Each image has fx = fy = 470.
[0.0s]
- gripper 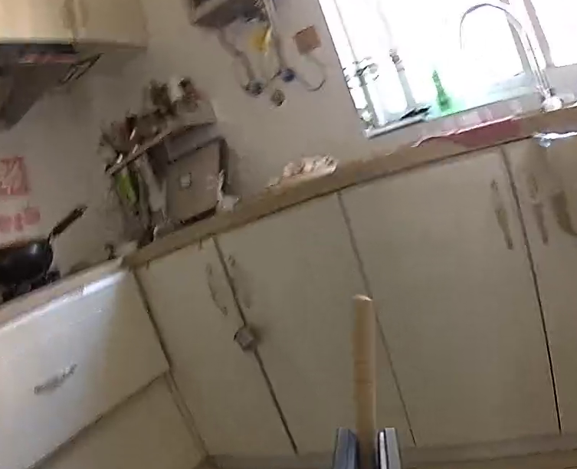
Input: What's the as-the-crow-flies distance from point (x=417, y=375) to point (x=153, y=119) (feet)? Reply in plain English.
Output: ~5 ft
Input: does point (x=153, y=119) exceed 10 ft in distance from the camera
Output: No
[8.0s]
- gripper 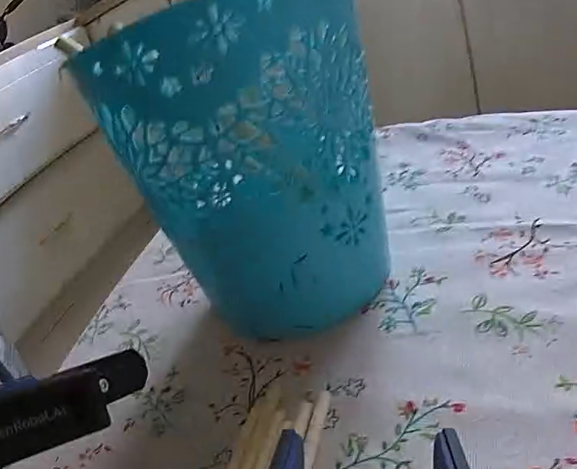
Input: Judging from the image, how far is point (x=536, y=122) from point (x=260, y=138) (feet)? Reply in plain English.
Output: It's about 1 ft.
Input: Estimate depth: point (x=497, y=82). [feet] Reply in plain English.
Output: Maybe 3 ft.
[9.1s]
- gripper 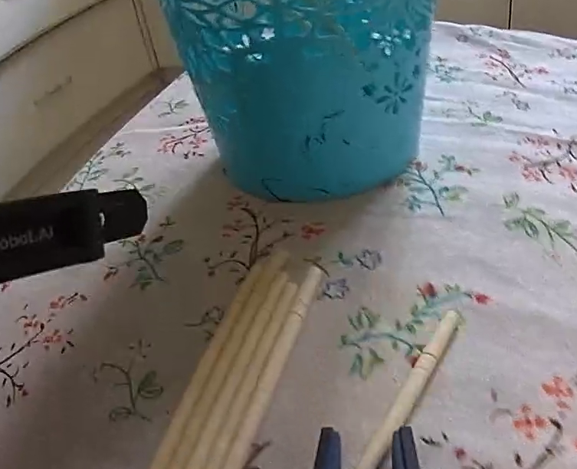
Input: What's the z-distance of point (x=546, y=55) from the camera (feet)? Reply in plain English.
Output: It's about 1 ft away.
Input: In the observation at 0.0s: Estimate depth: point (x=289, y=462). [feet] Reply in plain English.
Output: The depth is 4 ft.
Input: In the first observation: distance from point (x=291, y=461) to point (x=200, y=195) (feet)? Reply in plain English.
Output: About 3 ft, straight-line.
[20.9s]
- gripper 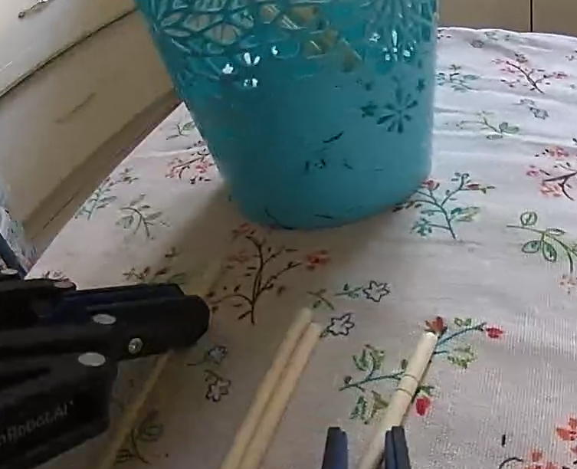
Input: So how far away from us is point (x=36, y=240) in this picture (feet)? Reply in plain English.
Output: Close to 4 ft.
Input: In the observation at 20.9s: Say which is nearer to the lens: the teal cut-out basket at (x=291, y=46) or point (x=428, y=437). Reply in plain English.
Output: point (x=428, y=437)
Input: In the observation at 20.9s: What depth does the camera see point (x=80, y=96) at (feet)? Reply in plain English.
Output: About 4 ft from the camera.
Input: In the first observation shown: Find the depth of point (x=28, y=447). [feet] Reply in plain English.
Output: It's 3 ft away.
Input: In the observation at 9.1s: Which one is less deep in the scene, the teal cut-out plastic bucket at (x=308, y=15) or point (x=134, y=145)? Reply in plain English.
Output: Closer: the teal cut-out plastic bucket at (x=308, y=15)
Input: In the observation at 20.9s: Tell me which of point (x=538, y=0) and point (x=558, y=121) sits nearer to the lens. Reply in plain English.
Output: The nearer one is point (x=558, y=121).
